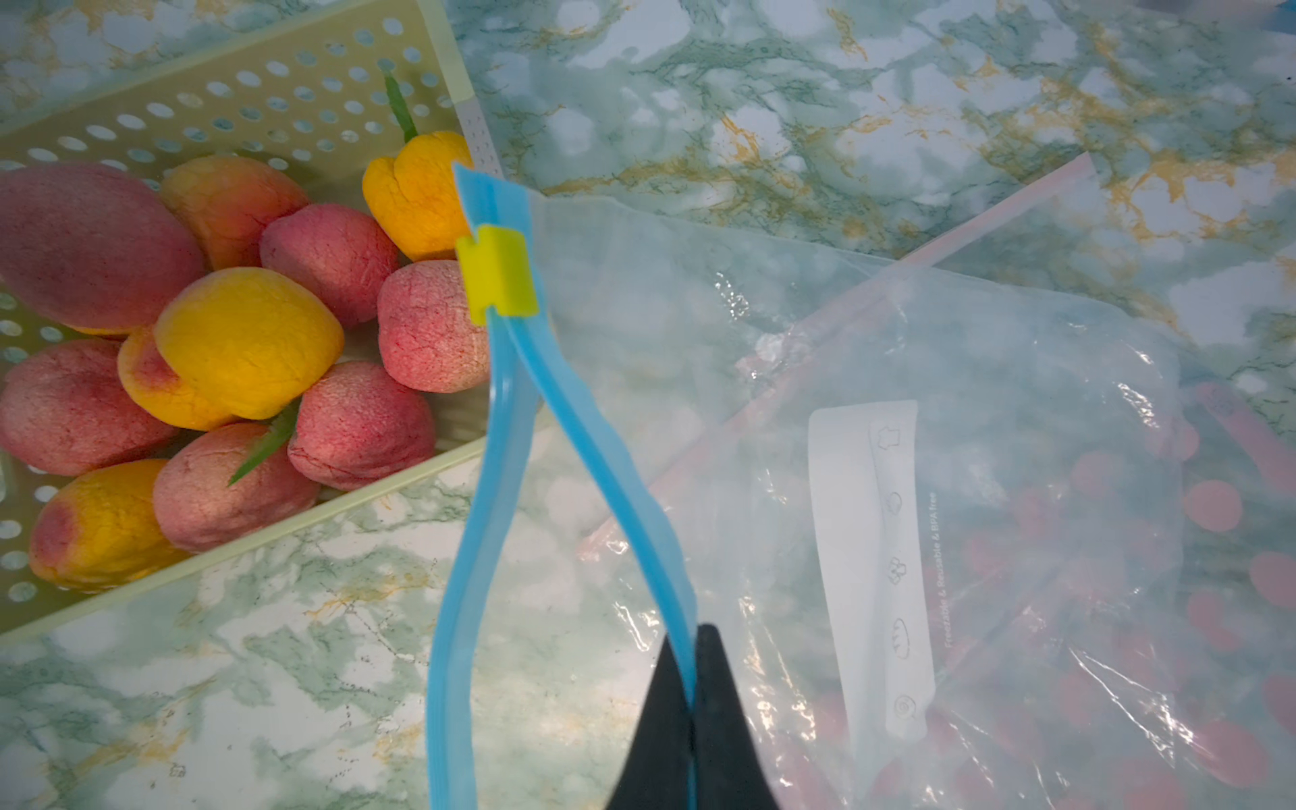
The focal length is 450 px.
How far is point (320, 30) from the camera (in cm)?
22.1
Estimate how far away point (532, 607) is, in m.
0.267
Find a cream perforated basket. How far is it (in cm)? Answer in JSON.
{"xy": [281, 96], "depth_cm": 24.2}
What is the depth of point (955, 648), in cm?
26.8
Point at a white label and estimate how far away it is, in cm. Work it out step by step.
Location: (879, 578)
Edge pixels: (824, 582), (922, 576)
Apparent span = sqrt((922 - 824)^2 + (582 - 576)^2) = 98 px
Physical span ≈ 5.8 cm
Distance = focal length * physical span / apparent span = 450 * 5.8 / 98 = 26.6 cm
